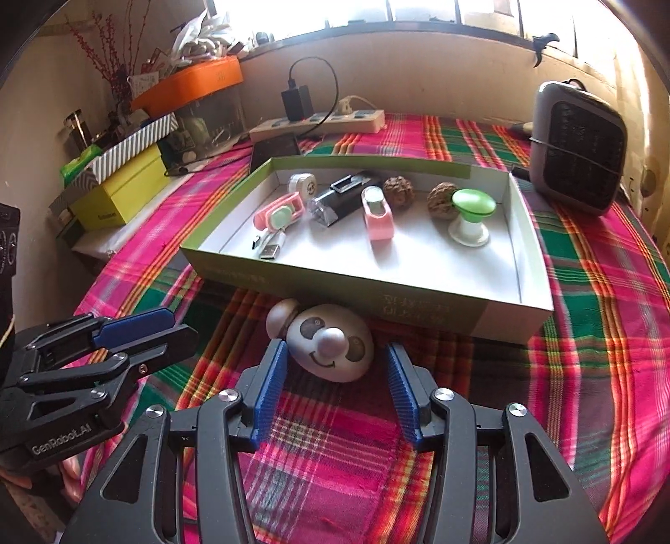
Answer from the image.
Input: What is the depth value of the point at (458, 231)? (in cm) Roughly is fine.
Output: Approximately 17 cm.
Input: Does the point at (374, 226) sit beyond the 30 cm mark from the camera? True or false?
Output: false
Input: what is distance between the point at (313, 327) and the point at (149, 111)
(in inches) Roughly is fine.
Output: Close to 25 in.
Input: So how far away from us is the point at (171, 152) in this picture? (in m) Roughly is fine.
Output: Looks like 0.48 m.
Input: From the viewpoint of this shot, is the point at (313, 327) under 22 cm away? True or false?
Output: true
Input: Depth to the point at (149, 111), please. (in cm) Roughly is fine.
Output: It's 38 cm away.
